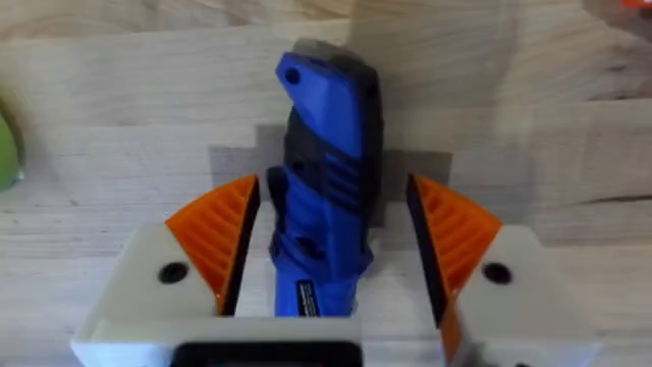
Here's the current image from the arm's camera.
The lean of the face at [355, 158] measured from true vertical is 72 deg.
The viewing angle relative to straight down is 30 deg.
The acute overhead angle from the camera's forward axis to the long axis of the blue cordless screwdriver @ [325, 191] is 4 deg.
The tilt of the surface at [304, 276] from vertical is 81 deg.
